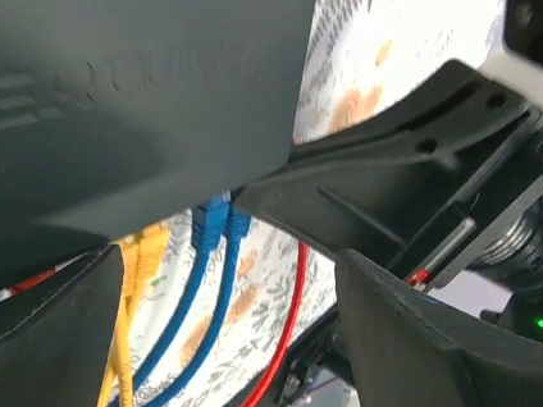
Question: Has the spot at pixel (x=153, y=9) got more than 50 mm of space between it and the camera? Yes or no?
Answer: Yes

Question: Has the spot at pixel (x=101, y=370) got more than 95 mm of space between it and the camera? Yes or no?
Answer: Yes

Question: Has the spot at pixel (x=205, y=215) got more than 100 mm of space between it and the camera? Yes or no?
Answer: Yes

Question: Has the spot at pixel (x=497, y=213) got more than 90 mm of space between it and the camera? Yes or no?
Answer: Yes

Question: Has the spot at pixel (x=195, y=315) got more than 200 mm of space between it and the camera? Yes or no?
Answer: Yes

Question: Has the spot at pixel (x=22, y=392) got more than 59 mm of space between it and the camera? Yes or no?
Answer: Yes

